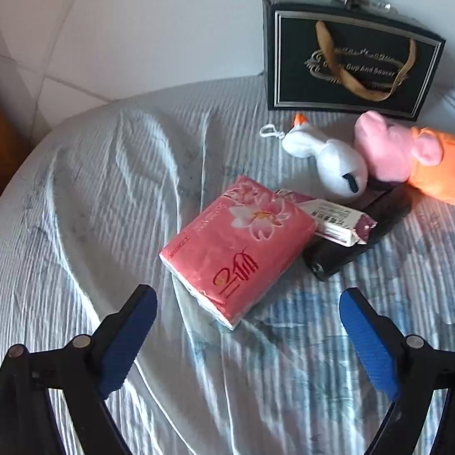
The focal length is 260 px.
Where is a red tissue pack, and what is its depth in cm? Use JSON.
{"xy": [242, 253], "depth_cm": 19.9}
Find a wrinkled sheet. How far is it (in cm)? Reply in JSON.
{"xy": [79, 195], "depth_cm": 31.6}
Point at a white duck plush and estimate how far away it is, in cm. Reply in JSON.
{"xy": [330, 162], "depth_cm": 25.4}
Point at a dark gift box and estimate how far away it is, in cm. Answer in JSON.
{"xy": [351, 61], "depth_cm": 29.2}
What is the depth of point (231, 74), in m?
0.449
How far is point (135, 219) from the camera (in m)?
0.290
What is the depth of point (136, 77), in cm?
41.9
